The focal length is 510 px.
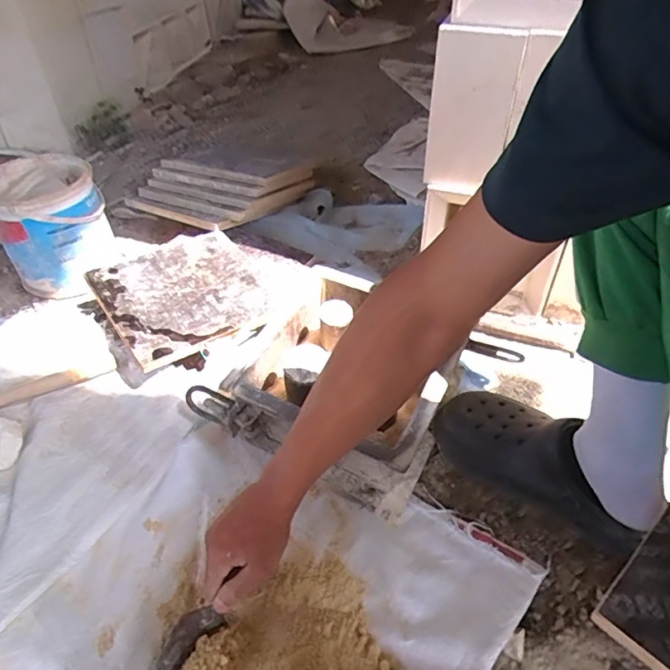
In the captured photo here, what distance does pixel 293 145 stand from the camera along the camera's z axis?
1.345 metres

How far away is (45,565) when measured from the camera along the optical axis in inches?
21.16

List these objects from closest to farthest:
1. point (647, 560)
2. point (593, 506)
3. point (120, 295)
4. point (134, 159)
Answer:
point (647, 560), point (593, 506), point (120, 295), point (134, 159)

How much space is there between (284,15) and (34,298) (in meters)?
2.094

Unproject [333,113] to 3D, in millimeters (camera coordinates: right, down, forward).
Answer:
(-4, -687, 1572)

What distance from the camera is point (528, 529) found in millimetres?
586

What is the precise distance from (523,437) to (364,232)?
568mm

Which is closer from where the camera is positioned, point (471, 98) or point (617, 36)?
point (617, 36)

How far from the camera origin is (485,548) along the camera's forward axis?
550 mm

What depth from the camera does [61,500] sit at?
588mm

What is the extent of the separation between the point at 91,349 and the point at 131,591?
0.370 m

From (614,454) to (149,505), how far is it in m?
0.518

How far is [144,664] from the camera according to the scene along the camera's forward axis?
1.608ft

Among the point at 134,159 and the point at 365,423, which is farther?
the point at 134,159

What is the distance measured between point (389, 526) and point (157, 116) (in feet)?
4.518

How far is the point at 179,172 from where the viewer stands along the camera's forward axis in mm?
1016

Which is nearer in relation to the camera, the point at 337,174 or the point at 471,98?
the point at 471,98

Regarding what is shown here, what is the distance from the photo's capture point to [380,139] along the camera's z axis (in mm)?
1390

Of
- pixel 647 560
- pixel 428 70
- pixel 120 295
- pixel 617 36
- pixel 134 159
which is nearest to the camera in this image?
pixel 617 36

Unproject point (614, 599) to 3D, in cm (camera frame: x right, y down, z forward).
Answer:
(22.7, 21.5, 41.3)

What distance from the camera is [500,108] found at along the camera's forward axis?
627mm

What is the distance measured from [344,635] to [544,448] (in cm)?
28.6

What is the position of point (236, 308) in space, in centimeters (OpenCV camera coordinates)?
(-15.1, -4.1, 78.0)
